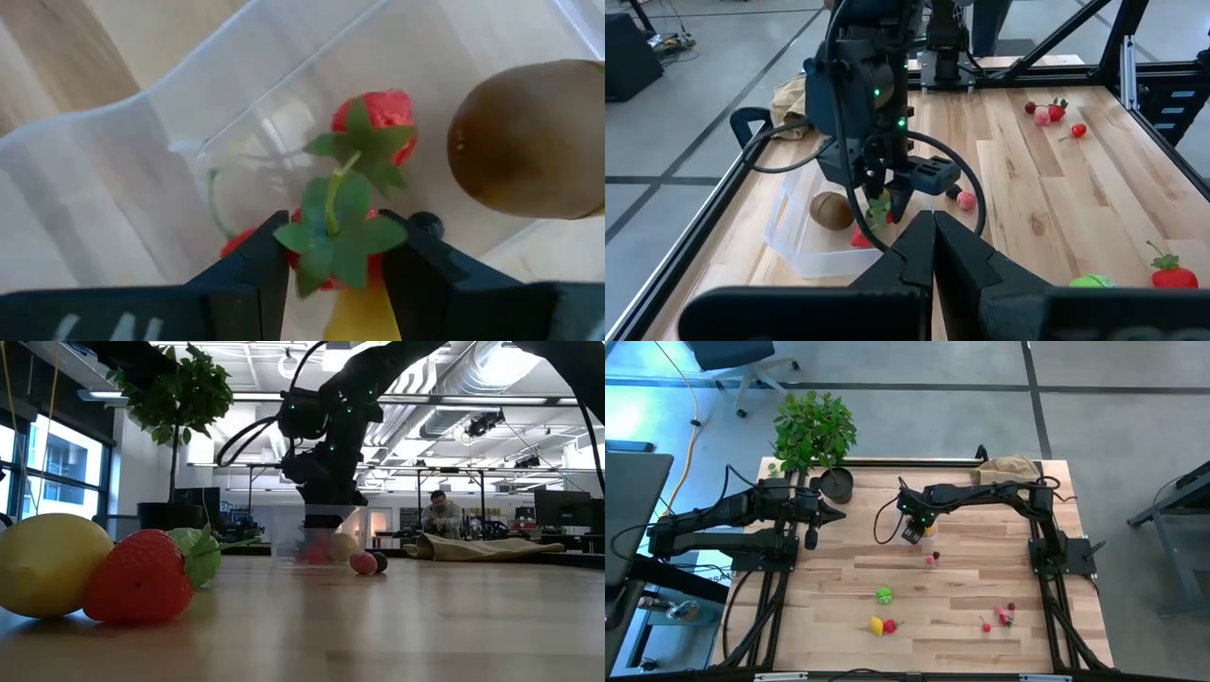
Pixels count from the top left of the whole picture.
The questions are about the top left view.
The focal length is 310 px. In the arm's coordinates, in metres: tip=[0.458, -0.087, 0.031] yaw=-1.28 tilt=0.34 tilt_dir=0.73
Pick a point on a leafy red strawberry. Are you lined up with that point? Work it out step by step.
Leafy red strawberry: pixel (333, 237)
Spot straight below the gripper: (337, 223)
Gap right in the image ≈ 0.000 m
Gap up in the image ≈ 0.001 m
Image right, in the arm's axes = (cos(yaw), sin(yaw)) = (cos(-1.28), sin(-1.28)) = (0.287, -0.958)
Image up, in the arm's axes = (-sin(yaw), cos(yaw)) = (0.958, 0.287)
Move = gap right * image right + gap up * image up = 0.000 * (0.287, -0.958) + 0.001 * (0.958, 0.287) = (0.001, 0.000) m
Goal = tip + move = (0.458, -0.087) + (0.001, 0.000) = (0.459, -0.087) m
Distance to move = sqrt(0.001^2 + 0.000^2) = 0.001 m
Lined up (within 0.02 m)? 0.001 < 0.02, so yes
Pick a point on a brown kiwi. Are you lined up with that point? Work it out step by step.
Brown kiwi: pixel (529, 137)
Spot straight below the gripper: (337, 223)
Gap right in the image ≈ 0.056 m
Gap up in the image ≈ 0.029 m
Image right, in the arm's axes = (cos(yaw), sin(yaw)) = (cos(-1.28), sin(-1.28)) = (0.287, -0.958)
Image up, in the arm's axes = (-sin(yaw), cos(yaw)) = (0.958, 0.287)
Move = gap right * image right + gap up * image up = 0.056 * (0.287, -0.958) + 0.029 * (0.958, 0.287) = (0.044, -0.045) m
Goal = tip + move = (0.458, -0.087) + (0.044, -0.045) = (0.502, -0.132) m
Distance to move = sqrt(0.044^2 + (-0.045)^2) = 0.063 m
Lined up (within 0.02 m)? 0.063 >= 0.02, so no
